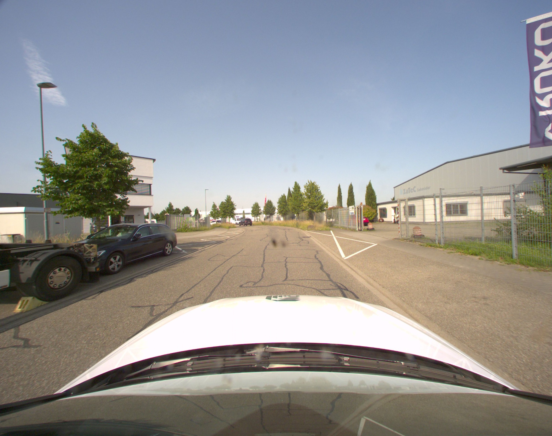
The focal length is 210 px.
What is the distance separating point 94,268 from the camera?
17.2 ft

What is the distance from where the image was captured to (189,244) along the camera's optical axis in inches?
505

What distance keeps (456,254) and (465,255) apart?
24cm

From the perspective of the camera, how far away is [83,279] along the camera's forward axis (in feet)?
16.0

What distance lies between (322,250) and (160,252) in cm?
695

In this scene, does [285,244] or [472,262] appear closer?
[472,262]

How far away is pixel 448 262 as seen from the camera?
582 centimetres

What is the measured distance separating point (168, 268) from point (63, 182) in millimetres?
5824

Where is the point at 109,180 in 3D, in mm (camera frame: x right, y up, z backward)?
(-6957, 1470, -8440)

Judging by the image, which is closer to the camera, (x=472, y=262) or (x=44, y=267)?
(x=44, y=267)

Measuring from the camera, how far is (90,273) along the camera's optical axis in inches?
199

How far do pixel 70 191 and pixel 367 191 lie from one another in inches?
1309

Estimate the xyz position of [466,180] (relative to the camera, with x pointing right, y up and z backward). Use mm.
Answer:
(27673, 5299, -30618)

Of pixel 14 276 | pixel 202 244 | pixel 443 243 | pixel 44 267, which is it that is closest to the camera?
pixel 14 276

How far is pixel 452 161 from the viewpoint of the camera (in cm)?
3303

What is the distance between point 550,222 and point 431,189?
35.6 m

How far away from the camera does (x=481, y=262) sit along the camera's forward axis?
5.64 meters

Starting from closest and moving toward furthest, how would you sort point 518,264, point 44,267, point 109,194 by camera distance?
point 44,267 < point 518,264 < point 109,194

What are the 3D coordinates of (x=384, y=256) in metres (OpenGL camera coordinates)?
(3.56, -1.34, -7.06)

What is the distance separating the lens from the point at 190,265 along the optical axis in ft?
23.7

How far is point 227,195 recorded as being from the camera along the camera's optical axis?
37.9m

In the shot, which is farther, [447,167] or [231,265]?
[447,167]

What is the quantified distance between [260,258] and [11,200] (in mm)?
66812
